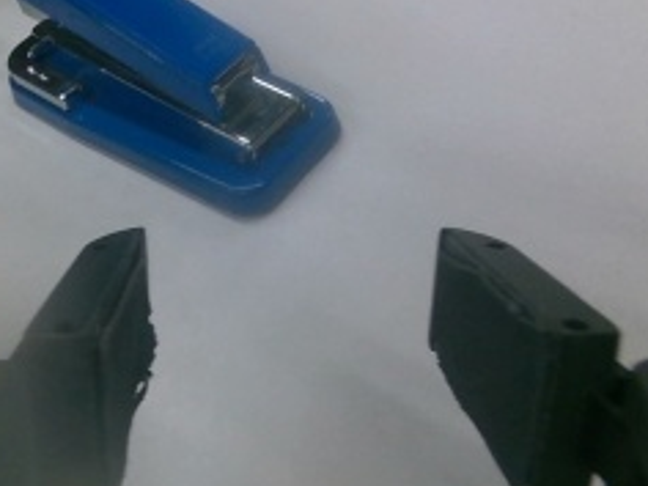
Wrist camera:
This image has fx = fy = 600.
How far would I have to move to get from pixel column 534, row 34 to the stapler at column 166, row 78 in a straight line? (in cm) Leave out the unit.
=> 12.8
Please identify which of pixel column 361, row 42 and pixel column 152, row 113 is nearest the camera.
=> pixel column 152, row 113
Please estimate how far pixel column 361, row 42 lies from pixel column 177, row 383. (in cm) Leave out the unit.
=> 14.2
Can you tell how far pixel column 602, row 97 is from the camera? (in cm) Leave out the unit.
=> 19.5
